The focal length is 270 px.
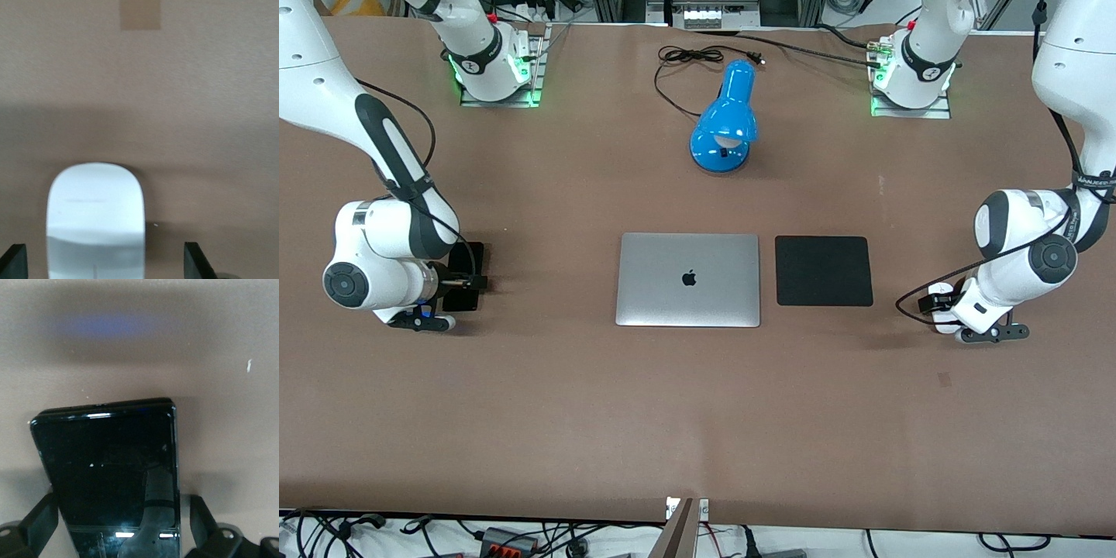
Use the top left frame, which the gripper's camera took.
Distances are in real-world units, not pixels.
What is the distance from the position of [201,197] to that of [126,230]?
53mm

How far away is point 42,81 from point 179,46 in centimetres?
8.5

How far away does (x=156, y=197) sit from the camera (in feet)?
0.565

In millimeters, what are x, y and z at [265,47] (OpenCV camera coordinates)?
(74, -54, 162)

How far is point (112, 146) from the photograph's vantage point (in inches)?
6.54

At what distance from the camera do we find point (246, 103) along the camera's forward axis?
16.6 cm

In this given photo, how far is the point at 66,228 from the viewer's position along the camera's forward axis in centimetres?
15.5

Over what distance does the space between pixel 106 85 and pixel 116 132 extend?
29mm

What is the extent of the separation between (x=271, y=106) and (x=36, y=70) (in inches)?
5.68

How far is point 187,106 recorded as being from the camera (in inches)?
6.47

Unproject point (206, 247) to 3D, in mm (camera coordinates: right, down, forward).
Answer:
(44, 72, 178)

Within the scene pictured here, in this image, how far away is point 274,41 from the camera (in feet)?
0.530

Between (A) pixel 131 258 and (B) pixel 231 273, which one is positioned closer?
(A) pixel 131 258

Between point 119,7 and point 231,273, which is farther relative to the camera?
point 231,273

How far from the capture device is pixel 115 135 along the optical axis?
0.542 feet

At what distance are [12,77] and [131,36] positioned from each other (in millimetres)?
76

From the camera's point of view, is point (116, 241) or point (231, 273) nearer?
point (116, 241)

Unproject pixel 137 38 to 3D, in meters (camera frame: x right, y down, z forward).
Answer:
(-0.001, -0.059, 0.157)

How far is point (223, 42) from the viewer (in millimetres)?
160

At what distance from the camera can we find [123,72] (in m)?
0.160

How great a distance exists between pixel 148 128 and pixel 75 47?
0.213ft
